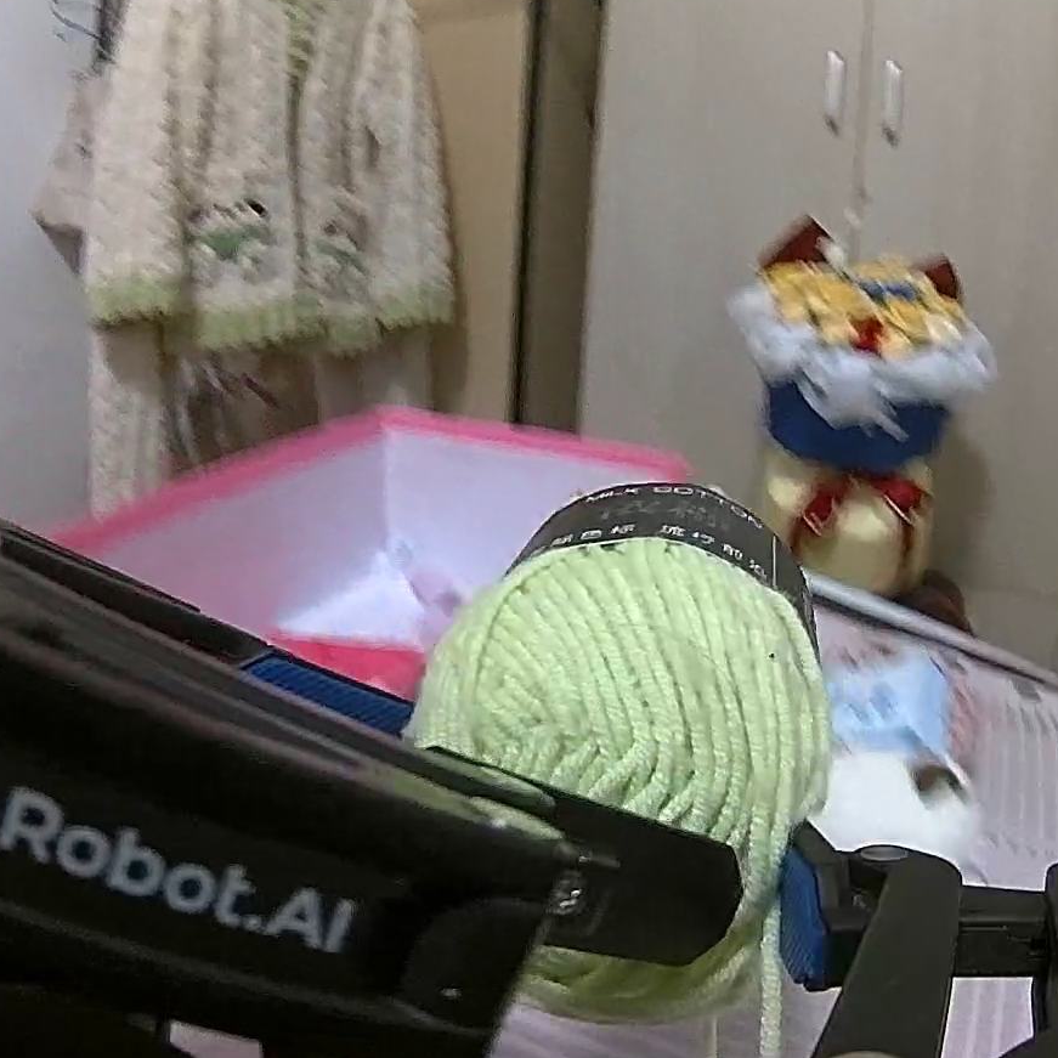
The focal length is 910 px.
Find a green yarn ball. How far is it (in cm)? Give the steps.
Pixel: (639, 677)
Edge pixels: (410, 735), (804, 816)
Size in pixels = √((804 − 410)² + (816 − 735)²) = 402 px
Actual size ≈ 5.8 cm
Distance from the camera = focal length × actual size / size in pixels = 910 × 5.8 / 402 = 13.1 cm
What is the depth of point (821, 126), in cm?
98.8
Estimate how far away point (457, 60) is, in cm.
122.4
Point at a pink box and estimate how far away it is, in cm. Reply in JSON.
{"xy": [341, 544], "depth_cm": 54.4}
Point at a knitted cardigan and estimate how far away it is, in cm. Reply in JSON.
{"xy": [267, 188], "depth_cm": 103.3}
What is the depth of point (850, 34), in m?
0.926
